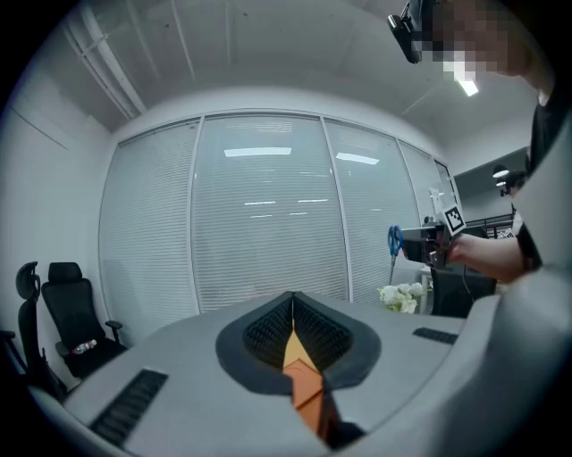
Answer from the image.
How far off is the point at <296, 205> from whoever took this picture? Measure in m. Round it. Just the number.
0.95

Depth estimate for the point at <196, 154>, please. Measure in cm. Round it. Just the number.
85

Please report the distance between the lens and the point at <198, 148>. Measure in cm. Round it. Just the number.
87

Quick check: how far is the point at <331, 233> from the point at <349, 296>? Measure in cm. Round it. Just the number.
52

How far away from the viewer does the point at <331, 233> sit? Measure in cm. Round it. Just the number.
97

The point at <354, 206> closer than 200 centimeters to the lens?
yep

